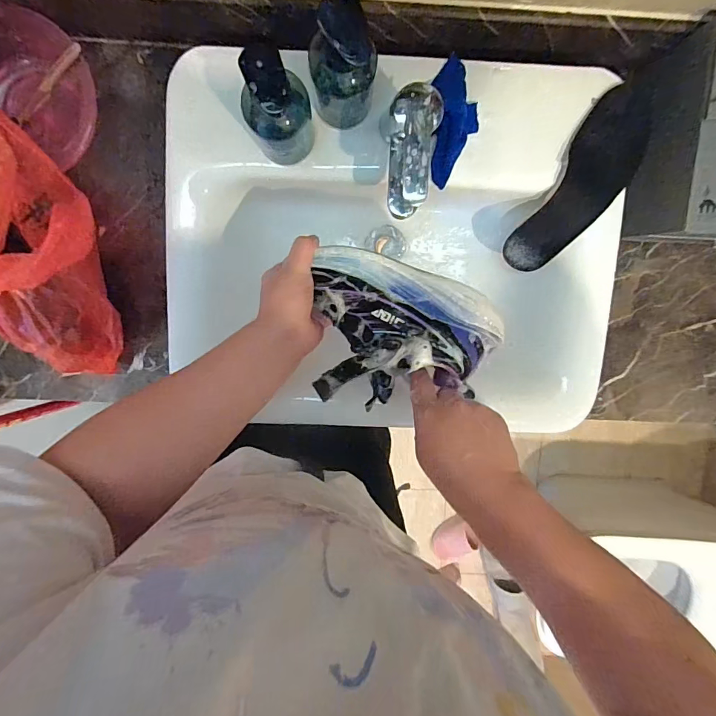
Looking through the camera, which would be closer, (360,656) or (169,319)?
(360,656)

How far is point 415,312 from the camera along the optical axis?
41.7 cm

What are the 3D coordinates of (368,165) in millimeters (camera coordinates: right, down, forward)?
(11, -229, 477)

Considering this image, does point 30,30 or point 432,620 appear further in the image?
point 30,30

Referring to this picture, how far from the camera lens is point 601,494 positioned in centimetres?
156.3

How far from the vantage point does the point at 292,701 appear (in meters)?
0.179

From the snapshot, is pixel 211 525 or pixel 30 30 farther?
pixel 30 30

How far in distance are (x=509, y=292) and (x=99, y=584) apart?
52.2cm

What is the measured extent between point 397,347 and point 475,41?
1.290 ft

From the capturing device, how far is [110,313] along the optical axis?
515 mm

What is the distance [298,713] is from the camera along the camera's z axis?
0.178 m

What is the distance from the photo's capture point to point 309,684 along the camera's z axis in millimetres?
187

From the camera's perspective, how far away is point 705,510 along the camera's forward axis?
4.308ft

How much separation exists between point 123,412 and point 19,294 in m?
0.236

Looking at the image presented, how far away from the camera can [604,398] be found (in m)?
0.670

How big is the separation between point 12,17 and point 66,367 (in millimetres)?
419

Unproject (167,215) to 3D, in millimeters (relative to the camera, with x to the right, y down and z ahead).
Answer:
(-226, -171, 480)

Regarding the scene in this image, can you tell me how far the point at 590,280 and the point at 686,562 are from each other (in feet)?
3.522

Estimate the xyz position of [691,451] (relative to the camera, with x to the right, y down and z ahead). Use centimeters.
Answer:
(114.3, 31.2, 149.4)

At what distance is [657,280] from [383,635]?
25.21 inches

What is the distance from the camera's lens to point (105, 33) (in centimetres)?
51.4

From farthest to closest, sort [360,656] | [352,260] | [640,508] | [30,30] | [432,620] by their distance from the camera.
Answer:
[640,508], [30,30], [352,260], [432,620], [360,656]

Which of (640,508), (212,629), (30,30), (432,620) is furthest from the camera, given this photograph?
(640,508)
